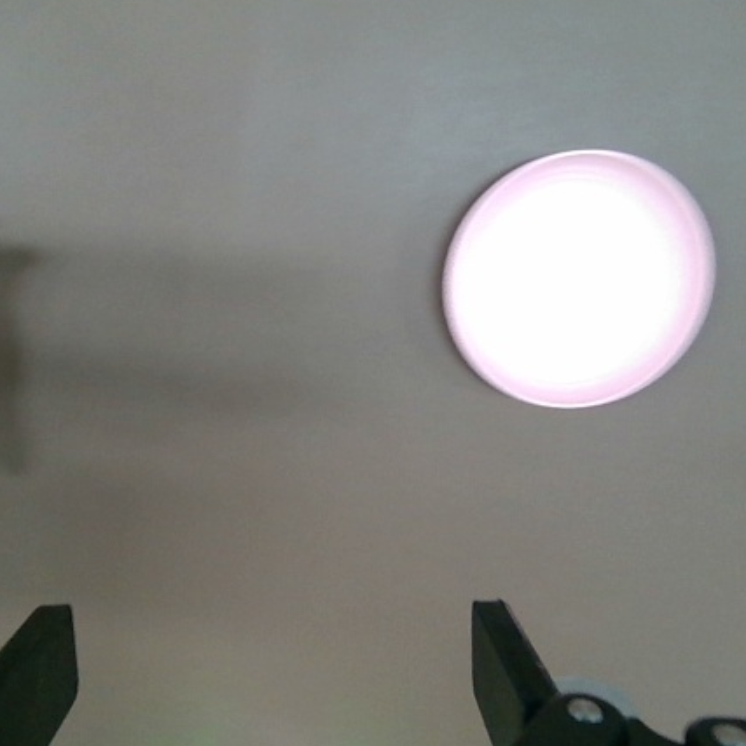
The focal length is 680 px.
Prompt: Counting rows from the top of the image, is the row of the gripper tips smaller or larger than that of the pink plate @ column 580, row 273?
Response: larger

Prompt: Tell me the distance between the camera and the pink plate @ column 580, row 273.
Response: 52.4 cm

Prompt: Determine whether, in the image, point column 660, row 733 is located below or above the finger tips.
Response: below

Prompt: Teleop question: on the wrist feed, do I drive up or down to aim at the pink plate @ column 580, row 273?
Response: up

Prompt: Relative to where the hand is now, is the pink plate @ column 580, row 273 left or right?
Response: right

